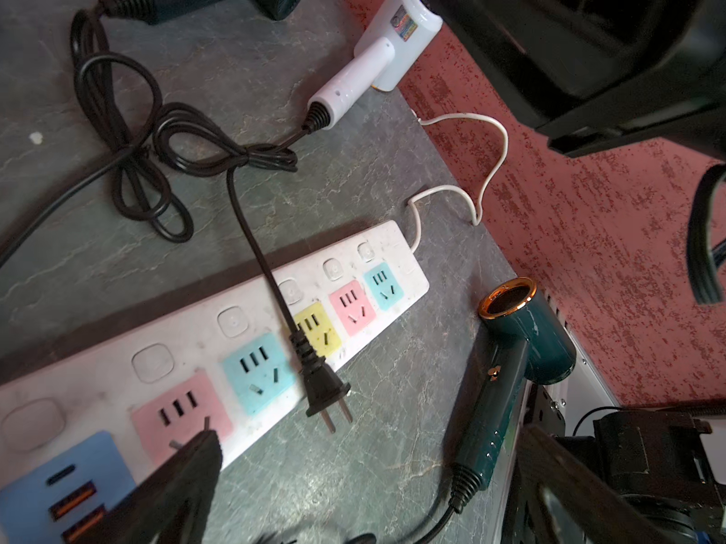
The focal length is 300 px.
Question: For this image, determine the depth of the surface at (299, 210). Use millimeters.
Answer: Approximately 278 millimeters.

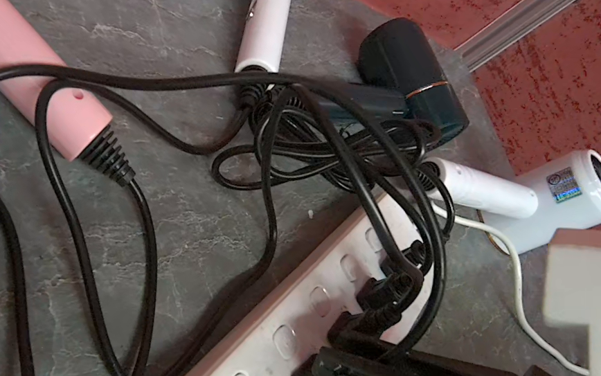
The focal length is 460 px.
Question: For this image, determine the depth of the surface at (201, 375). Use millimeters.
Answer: Approximately 212 millimeters.

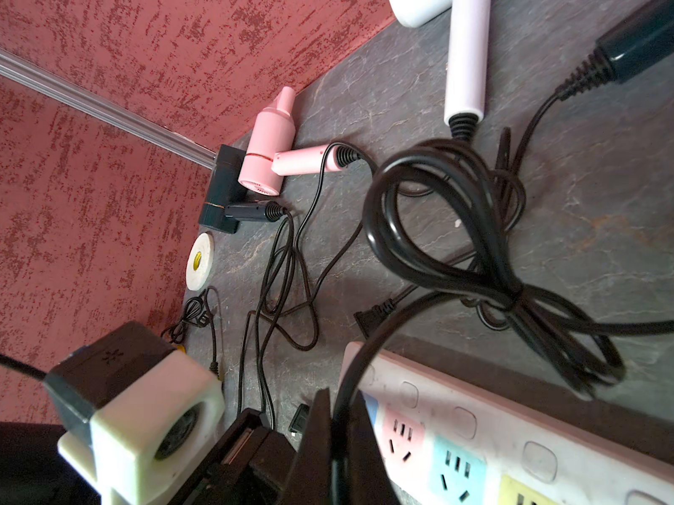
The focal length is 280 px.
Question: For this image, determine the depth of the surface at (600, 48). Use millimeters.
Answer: Approximately 178 millimeters.

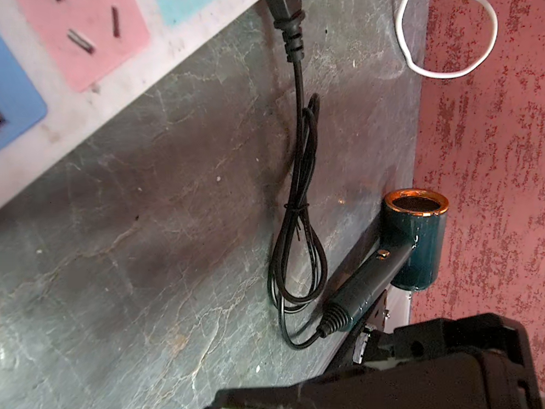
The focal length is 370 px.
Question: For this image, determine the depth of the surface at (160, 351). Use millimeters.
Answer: Approximately 187 millimeters.

